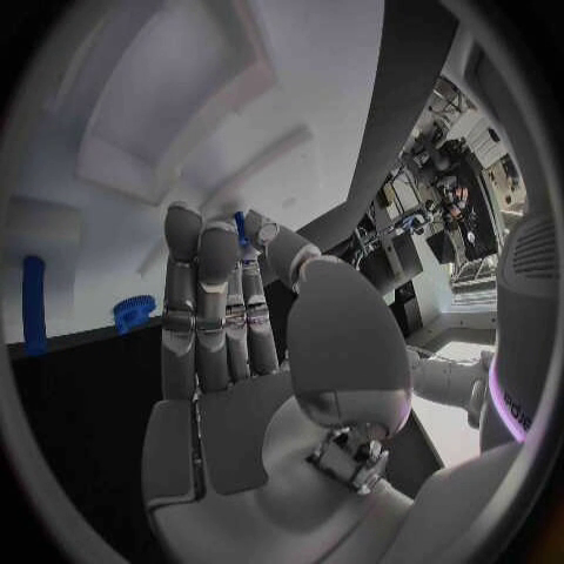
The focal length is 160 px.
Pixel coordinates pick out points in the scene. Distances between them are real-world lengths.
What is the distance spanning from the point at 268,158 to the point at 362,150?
11.0 cm

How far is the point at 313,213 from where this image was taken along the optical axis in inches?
8.23

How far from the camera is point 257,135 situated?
0.237 feet

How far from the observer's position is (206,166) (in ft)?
0.243

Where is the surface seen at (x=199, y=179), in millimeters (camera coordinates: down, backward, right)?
(-48, -79, -46)

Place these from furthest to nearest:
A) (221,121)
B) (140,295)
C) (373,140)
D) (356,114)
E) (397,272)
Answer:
(397,272) → (140,295) → (373,140) → (356,114) → (221,121)

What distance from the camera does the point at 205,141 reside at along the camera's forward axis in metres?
0.061

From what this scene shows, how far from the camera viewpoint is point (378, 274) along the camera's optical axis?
3.489ft

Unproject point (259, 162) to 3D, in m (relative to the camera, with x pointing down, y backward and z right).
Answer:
(-0.060, -0.089, -0.011)

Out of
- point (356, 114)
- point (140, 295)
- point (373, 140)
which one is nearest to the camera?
point (356, 114)

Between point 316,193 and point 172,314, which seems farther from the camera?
point 316,193

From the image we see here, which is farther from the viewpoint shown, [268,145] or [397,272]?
[397,272]

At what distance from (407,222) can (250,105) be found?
1486 millimetres

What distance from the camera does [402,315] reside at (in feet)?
8.556

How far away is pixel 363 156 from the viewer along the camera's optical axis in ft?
0.449

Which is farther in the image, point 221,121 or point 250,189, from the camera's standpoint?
point 250,189

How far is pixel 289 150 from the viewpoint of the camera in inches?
3.60

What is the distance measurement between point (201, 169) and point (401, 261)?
4.415 feet

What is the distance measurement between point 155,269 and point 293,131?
0.526 feet

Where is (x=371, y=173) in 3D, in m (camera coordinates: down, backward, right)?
(-0.120, -0.177, 0.131)

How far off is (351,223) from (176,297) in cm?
43.3

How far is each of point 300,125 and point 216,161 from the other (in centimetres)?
5.2

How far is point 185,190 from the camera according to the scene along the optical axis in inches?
3.17
